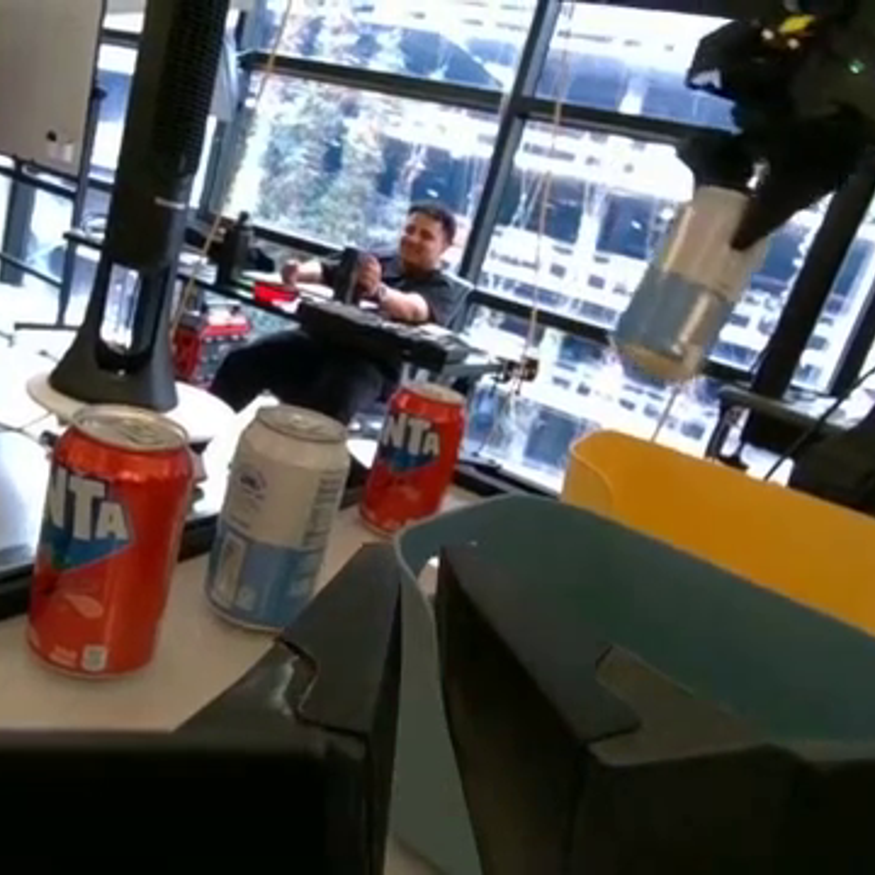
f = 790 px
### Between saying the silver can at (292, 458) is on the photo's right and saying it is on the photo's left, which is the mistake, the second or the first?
the first

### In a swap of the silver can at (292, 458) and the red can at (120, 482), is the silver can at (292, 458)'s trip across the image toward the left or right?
left

